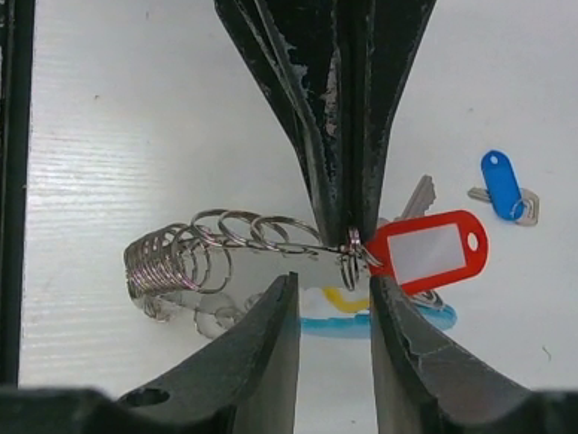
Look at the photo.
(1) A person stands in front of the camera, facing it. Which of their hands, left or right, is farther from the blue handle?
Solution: right
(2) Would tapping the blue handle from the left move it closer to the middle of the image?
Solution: no
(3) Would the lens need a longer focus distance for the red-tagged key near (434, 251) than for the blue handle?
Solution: no
